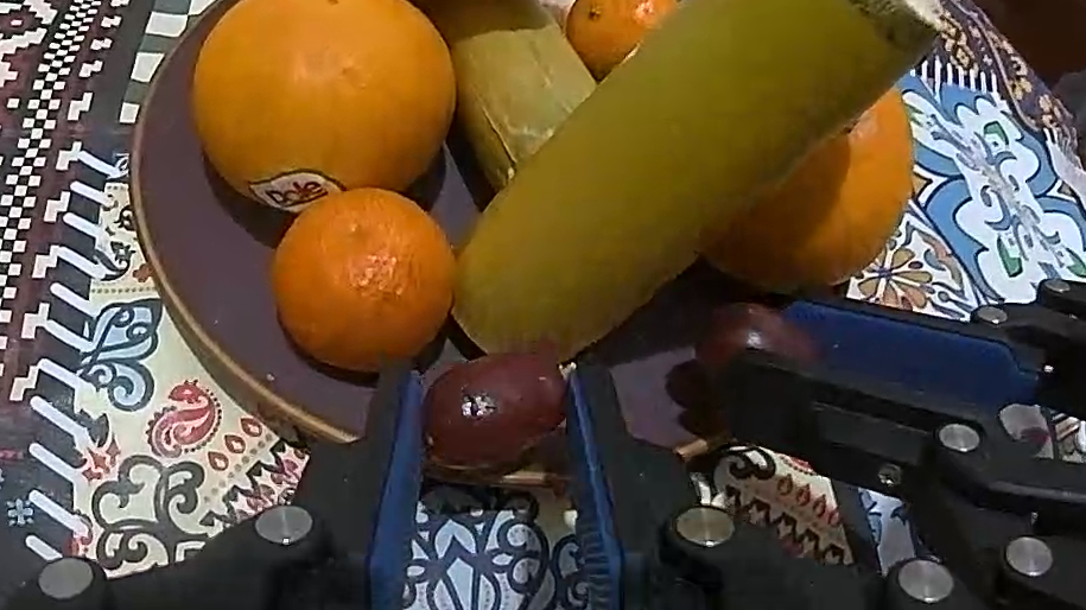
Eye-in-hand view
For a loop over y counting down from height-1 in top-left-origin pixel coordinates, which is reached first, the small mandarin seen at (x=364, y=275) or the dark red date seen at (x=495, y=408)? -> The dark red date.
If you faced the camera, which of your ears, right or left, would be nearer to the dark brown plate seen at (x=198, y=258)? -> Right.
